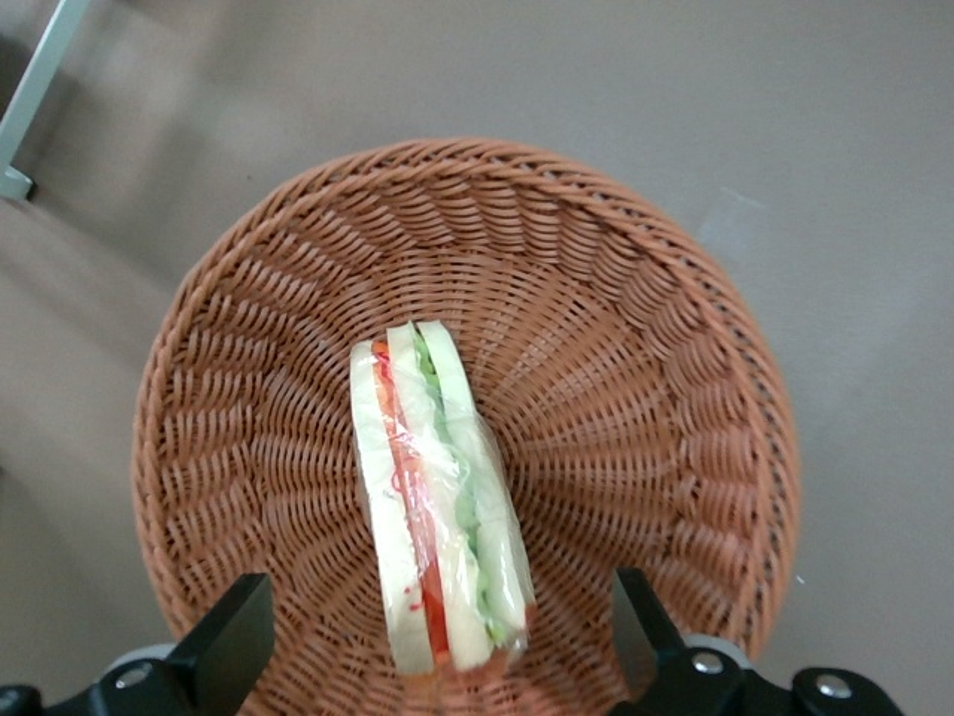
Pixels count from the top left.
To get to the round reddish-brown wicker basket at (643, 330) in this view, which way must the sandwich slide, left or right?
right
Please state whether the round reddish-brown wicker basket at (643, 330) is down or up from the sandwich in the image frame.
up
